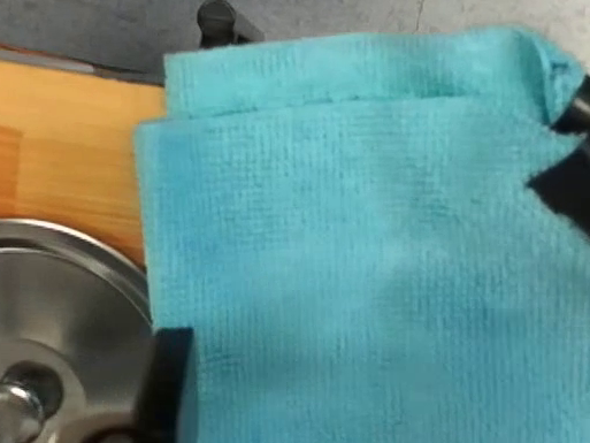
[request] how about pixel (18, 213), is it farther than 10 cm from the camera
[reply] yes
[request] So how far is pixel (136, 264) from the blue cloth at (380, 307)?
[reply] about 6.7 cm
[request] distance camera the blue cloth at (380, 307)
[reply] about 22.2 cm
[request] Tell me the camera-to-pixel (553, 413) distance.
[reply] about 21.8 cm
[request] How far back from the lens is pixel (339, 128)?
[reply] about 22.5 cm
